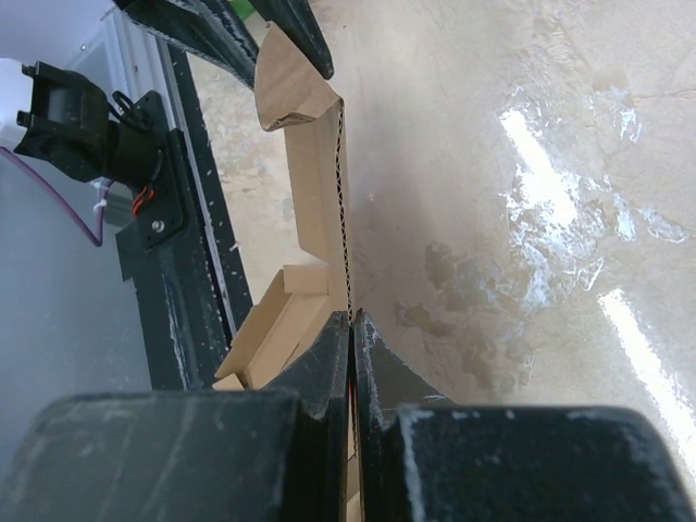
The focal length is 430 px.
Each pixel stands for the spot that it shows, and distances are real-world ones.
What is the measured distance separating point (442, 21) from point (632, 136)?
188mm

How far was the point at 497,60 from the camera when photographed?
342mm

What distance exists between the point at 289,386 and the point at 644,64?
1.118 feet

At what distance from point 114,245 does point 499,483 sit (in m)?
0.584

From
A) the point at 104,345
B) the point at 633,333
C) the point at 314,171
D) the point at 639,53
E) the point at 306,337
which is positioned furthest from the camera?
the point at 104,345

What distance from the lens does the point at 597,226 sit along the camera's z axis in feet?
0.954

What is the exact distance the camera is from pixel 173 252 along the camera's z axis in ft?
1.554

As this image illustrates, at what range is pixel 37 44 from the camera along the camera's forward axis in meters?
0.624

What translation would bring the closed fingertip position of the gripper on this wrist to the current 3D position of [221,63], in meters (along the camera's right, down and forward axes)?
(-0.048, -0.092, 0.005)

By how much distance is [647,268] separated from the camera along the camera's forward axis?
0.274m

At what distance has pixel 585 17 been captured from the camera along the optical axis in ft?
1.035

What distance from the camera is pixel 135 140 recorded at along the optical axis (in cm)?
46.3

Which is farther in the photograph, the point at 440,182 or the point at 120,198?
the point at 120,198

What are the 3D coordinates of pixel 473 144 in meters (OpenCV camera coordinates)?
(0.093, -0.099, 0.341)

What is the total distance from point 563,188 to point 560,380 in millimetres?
134

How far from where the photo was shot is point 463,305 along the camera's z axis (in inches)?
12.78

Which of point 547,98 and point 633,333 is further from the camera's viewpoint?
point 547,98

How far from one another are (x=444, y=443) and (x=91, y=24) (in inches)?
31.80

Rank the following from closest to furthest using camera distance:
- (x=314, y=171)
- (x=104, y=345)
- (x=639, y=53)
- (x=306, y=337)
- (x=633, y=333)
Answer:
(x=314, y=171), (x=633, y=333), (x=639, y=53), (x=306, y=337), (x=104, y=345)

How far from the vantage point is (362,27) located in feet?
1.342

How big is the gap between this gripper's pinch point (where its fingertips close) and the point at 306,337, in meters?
0.242

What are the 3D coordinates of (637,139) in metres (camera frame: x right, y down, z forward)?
(0.191, -0.087, 0.288)

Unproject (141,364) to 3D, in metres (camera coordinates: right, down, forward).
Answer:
(-0.237, 0.107, 0.469)

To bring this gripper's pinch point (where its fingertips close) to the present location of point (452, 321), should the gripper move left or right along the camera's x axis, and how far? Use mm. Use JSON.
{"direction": "right", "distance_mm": 75}

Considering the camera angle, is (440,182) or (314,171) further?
(440,182)

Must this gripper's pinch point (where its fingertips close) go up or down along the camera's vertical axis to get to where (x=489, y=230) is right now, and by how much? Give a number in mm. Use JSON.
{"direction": "up", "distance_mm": 46}

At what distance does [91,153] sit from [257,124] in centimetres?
16.2
